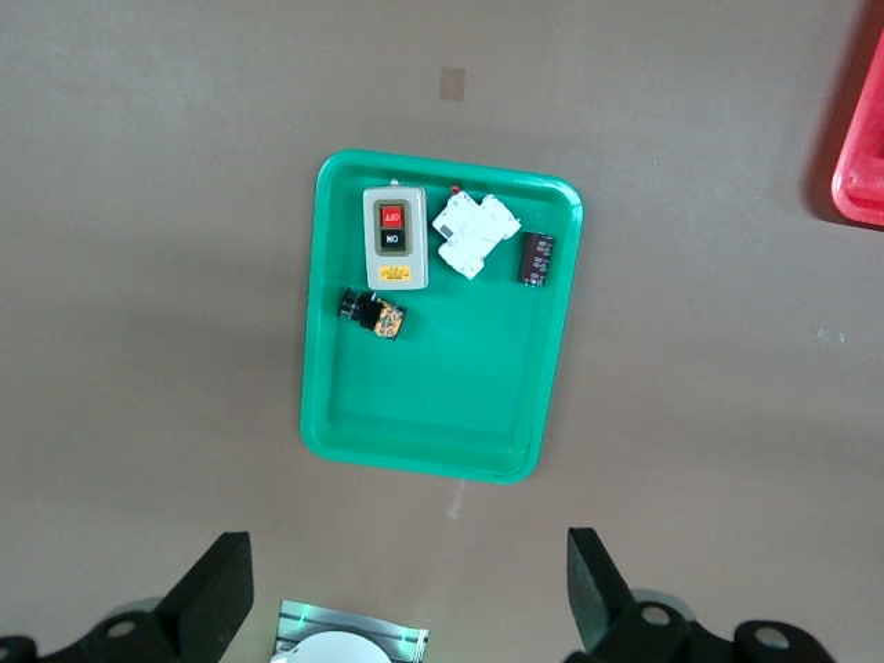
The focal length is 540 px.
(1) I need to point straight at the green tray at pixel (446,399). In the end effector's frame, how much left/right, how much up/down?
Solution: right: 10 millimetres and down: 47 millimetres
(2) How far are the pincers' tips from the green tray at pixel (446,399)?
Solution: roughly 442 millimetres
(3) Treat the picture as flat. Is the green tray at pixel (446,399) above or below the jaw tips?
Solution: above
